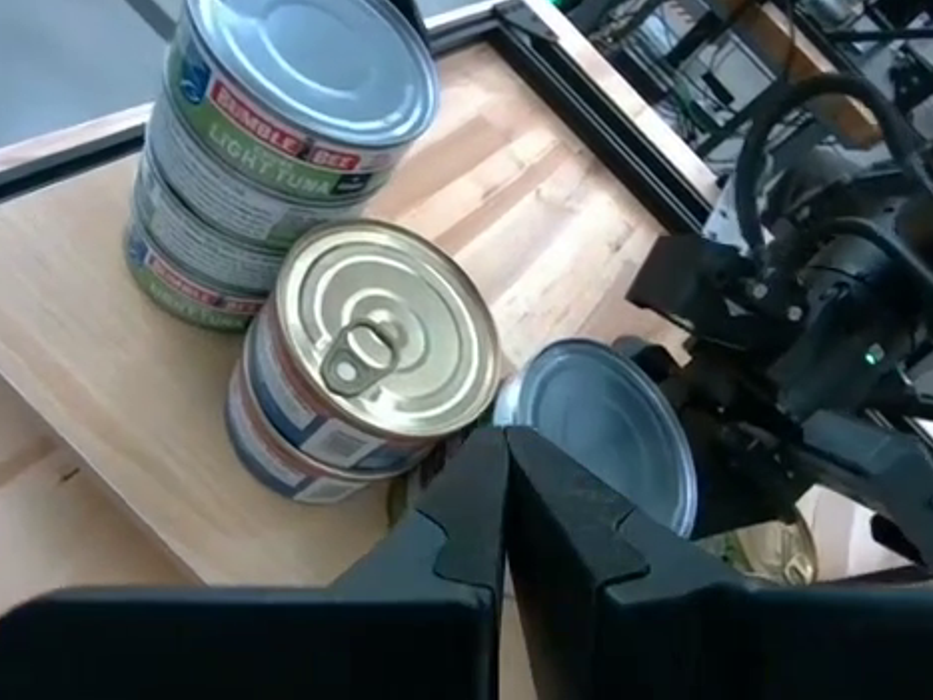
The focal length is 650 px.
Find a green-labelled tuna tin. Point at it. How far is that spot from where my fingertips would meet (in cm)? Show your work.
Where the fingertips would meet: pixel (509, 458), depth ≈ 11.0 cm
Green-labelled tuna tin: pixel (300, 71), depth ≈ 19.9 cm
Ahead = object depth - fingertip depth = 19.9 - 11.0 = 8.9 cm
Right of the fingertips ≈ -5.6 cm
Down from the fingertips ≈ -10.4 cm
Total distance = sqrt(ahead^2 + right^2 + down^2) = sqrt(8.9^2 + (-5.6)^2 + (-10.4)^2) = 14.8 cm
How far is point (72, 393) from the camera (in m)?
0.240
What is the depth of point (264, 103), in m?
0.187
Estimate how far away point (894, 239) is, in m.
0.247
